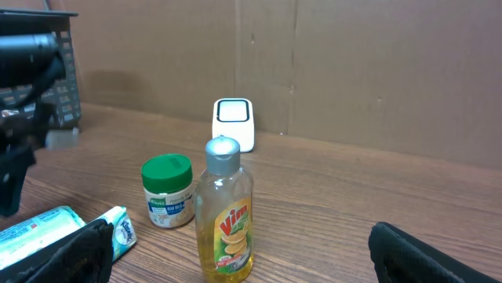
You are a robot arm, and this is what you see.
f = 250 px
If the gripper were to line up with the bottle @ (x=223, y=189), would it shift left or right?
Left
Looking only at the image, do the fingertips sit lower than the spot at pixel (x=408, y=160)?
Yes
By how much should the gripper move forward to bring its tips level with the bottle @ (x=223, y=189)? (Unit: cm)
11.7 centimetres
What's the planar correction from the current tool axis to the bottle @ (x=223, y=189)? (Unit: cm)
Left: 2.3 centimetres, down: 6.4 centimetres
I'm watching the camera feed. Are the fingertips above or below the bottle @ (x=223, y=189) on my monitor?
Below
